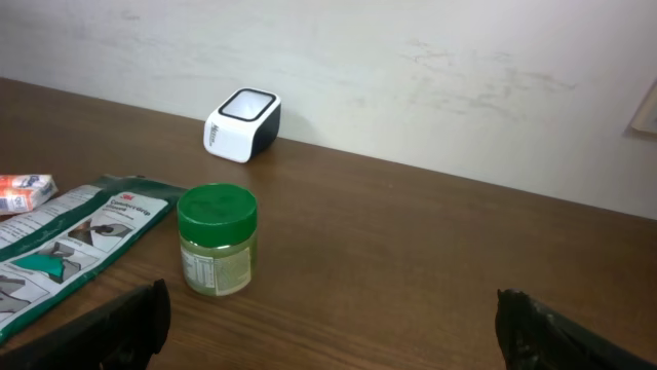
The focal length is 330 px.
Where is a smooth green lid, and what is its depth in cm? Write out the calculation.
Position in the image: (218, 206)
Opposite edges: (179, 215), (256, 215)
Apparent size = 256 − 179 = 77 px
True size ≈ 6.0 cm
Depth = focal length × true size / apparent size = 330 × 6.0 / 77 = 25.7 cm
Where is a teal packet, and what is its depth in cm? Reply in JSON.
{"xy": [65, 239], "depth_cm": 31.4}
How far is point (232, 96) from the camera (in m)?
0.575
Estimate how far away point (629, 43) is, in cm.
44.9
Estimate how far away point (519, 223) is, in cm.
48.8
